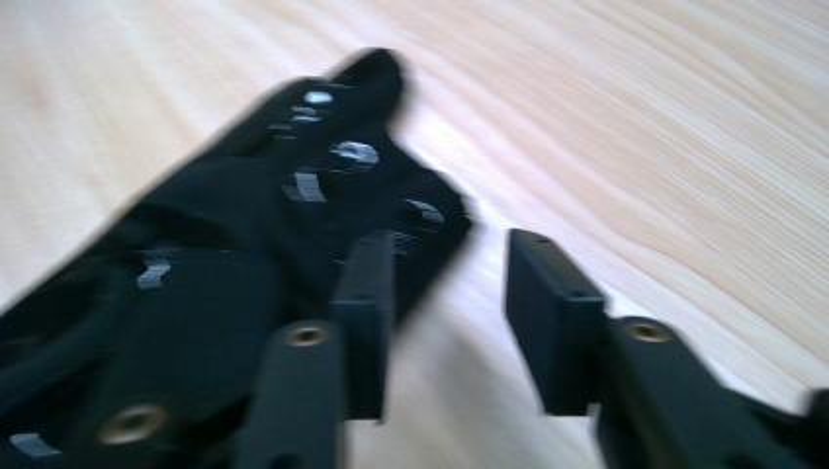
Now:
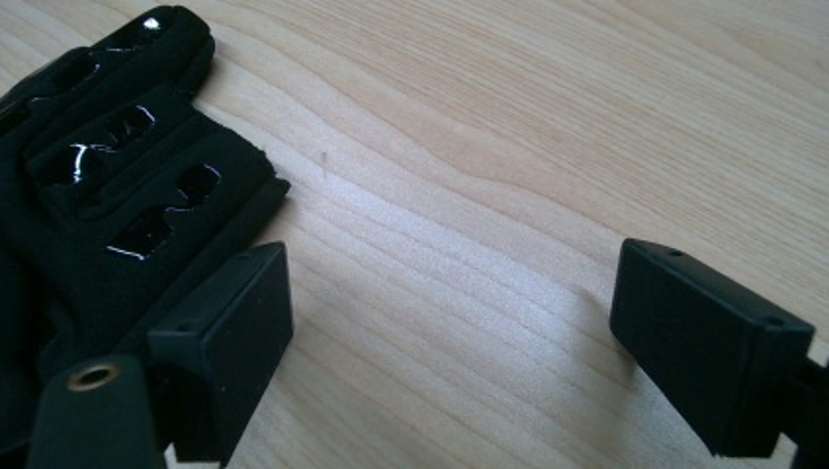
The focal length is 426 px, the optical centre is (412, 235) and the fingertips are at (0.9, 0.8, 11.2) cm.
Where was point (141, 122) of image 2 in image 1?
[367, 154]
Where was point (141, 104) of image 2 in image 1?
[366, 138]
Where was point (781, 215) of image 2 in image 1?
out of view
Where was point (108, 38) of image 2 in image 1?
[334, 74]
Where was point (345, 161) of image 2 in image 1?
[521, 210]
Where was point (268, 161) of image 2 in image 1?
[464, 203]
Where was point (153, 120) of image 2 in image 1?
[376, 154]
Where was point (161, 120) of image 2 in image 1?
[382, 155]
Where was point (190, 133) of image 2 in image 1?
[405, 170]
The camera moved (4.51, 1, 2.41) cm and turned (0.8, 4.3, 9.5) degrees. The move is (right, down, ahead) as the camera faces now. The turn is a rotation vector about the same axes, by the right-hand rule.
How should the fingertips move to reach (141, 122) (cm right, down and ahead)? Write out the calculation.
Match in image 1: (367, 154)
Lens distortion: small
Corrected for the turn = (367, 154) rotated by (-0.8, -4.3, -9.5) degrees = (322, 170)
Shift in x = 322 − 141 = 181 px
Pixels from centre = 322 − 412 = -90 px
Depth = (focal length × move right − pixels from centre × move ahead) ÷ shift = (426 × 4.51 − (-90) × 2.41) ÷ 181 = (1921.26 − (-216.9)) ÷ 181 = 2138.16 ÷ 181 = 11.8 cm
Right of the camera = (x − centre x) × depth ÷ focal length = (141 − 412) × 11.8 ÷ 426 = -7.5 cm
Down from the camera = (y − centre y) × depth ÷ focal length = (122 − 235) × 11.8 ÷ 426 = -3.1 cm
From the fingertips = (right, down, depth) − fingertips = (-7.5, -3.1, 11.8) − (0.9, 0.8, 11.2) = (-8.4, -3.9, 0.6) cm
Is that point where the fingertips would close? no
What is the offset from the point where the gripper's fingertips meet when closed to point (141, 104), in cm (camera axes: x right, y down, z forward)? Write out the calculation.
Match in image 1: (366, 138)
Lens distortion: small
Corrected for the turn = (366, 138) rotated by (-0.8, -4.3, -9.5) degrees = (319, 155)
Shift in x = 319 − 141 = 178 px
Pixels from centre = 319 − 412 = -93 px
Depth = (focal length × move right − pixels from centre × move ahead) ÷ shift = (426 × 4.51 − (-93) × 2.41) ÷ 178 = (1921.26 − (-224.13)) ÷ 178 = 2145.39 ÷ 178 = 12.1 cm
Right of the camera = (x − centre x) × depth ÷ focal length = (141 − 412) × 12.1 ÷ 426 = -7.7 cm
Down from the camera = (y − centre y) × depth ÷ focal length = (104 − 235) × 12.1 ÷ 426 = -3.7 cm
From the fingertips = (right, down, depth) − fingertips = (-7.7, -3.7, 12.1) − (0.9, 0.8, 11.2) = (-8.6, -4.5, 0.9) cm
Is that point where the fingertips would close? no
